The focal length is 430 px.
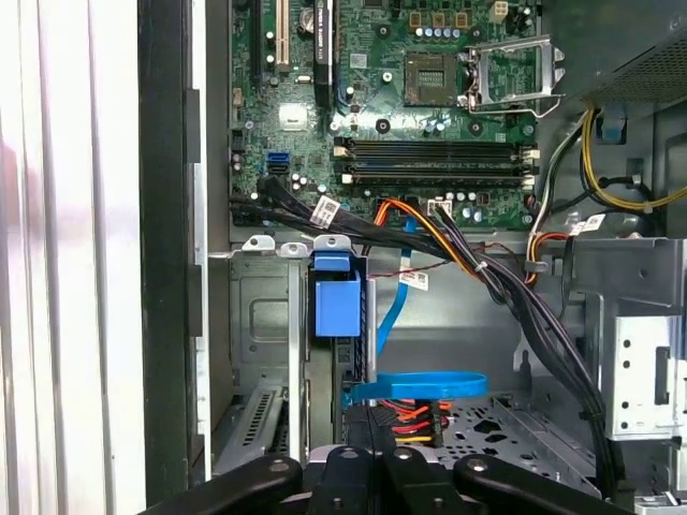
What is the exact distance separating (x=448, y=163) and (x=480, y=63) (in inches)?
3.30

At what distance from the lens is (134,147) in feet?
0.633

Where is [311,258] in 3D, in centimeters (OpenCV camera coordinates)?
(-1.4, -0.2, 20.0)

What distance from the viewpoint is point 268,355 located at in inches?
13.91

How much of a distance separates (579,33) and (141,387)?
35.7 cm

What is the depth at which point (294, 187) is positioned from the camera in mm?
332

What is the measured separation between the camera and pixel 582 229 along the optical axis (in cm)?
27.9

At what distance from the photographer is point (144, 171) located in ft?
0.587

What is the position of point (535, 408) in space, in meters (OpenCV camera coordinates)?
(0.159, 0.120, 0.347)

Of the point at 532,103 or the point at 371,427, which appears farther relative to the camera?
the point at 532,103

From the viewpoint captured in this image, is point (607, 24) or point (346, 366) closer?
point (346, 366)

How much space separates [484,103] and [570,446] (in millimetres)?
258

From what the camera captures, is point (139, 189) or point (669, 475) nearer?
point (139, 189)

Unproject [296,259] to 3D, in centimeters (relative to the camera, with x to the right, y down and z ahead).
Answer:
(-2.1, -0.2, 20.0)

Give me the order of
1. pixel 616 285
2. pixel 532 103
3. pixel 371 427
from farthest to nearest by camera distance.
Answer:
pixel 532 103 > pixel 616 285 > pixel 371 427

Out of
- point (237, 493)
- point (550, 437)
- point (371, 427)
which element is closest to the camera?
point (237, 493)

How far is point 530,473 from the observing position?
10.6 cm

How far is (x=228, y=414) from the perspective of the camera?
1.032 feet

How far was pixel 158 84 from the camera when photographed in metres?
0.178

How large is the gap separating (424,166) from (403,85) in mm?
68

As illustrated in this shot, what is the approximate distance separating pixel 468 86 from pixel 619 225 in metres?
0.172

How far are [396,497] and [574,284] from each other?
24.5 cm

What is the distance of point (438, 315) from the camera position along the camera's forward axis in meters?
0.364
